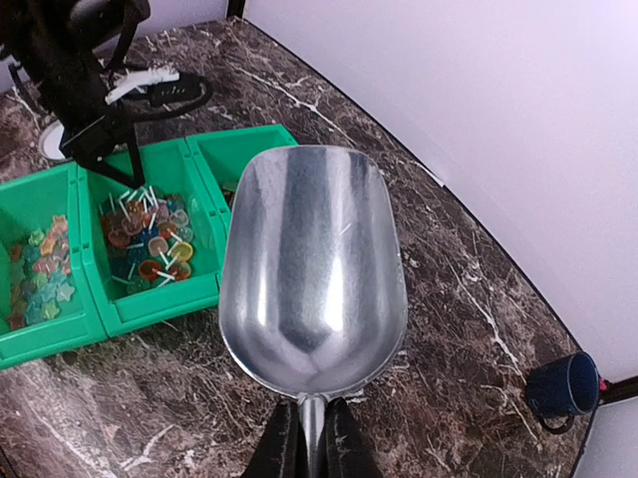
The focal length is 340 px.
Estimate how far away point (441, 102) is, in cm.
50.4
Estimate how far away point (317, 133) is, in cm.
52.5
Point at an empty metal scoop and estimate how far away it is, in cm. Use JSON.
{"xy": [314, 269], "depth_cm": 12.4}
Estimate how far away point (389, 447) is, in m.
0.318
